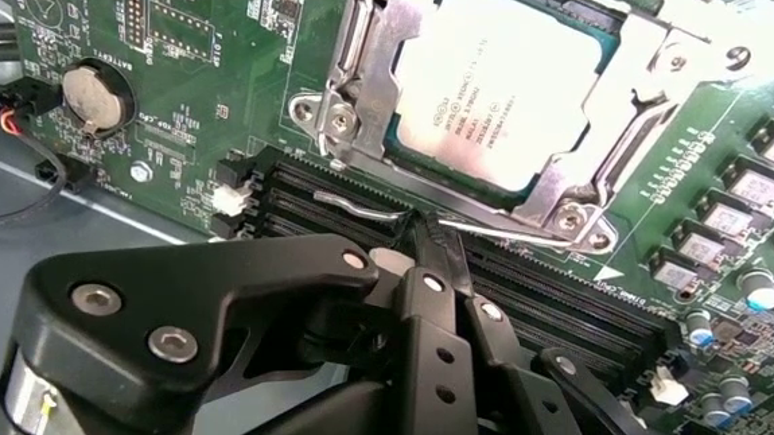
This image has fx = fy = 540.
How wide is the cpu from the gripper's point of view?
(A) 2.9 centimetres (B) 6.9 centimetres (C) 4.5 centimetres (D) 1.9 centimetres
C
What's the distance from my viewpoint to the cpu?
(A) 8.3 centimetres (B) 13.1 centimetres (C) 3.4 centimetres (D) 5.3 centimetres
B
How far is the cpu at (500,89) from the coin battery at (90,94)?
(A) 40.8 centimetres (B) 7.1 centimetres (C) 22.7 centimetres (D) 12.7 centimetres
D
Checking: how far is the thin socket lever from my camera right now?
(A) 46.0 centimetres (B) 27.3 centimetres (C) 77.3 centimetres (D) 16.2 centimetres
D
